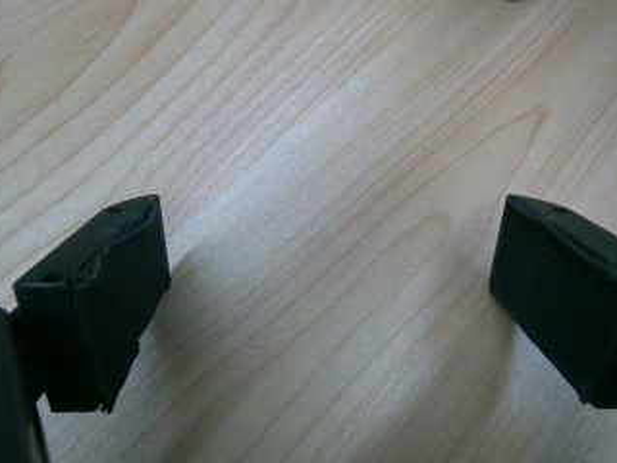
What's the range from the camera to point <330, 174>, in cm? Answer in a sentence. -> Measured from the camera, point <330, 174> is 11.6 cm away.
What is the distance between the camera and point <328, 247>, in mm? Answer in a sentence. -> Point <328, 247> has a depth from the camera of 108 mm.
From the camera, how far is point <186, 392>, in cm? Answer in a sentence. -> In this image, the depth of point <186, 392> is roughly 9.3 cm.
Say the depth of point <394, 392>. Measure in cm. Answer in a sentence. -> The distance from the camera to point <394, 392> is 9.4 cm.
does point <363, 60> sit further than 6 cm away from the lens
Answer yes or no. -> yes
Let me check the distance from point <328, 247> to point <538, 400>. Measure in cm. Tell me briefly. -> Straight-line distance, point <328, 247> to point <538, 400>: 5.9 cm.
